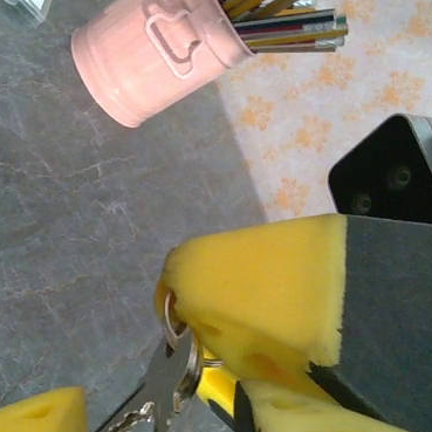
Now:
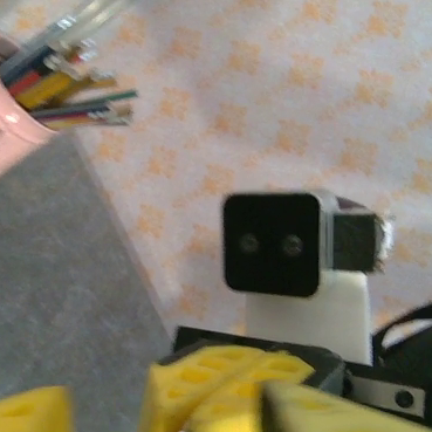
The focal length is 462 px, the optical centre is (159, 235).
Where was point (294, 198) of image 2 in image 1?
moved
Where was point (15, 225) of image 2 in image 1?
[174, 165]
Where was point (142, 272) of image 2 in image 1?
hidden
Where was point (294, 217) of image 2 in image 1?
moved
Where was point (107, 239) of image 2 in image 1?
[249, 205]
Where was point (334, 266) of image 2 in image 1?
moved
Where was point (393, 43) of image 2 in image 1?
out of view
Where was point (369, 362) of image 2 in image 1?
moved
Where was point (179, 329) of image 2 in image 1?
moved
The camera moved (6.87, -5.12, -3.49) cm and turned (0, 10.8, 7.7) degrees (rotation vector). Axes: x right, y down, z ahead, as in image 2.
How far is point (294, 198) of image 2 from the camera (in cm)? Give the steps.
Same point in image 1: it moved, so can't triangulate
Depth ≈ 17.8 cm
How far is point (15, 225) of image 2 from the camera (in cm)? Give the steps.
Same point in image 1: (174, 165)
Lens distortion: small
Without the rotation = (174, 165) rotated by (0, -10.8, -7.7) degrees = (77, 169)
Shift in x = 77 - 15 = 62 px
Pixels from centre = 77 - 159 = -82 px
Depth = (focal length × move right - pixels from centre × move ahead) / shift = (462 × 6.87 - (-82) × (-3.49)) / 62 = (3173.94 - 286.18) / 62 = 2887.76 / 62 = 46.6 cm
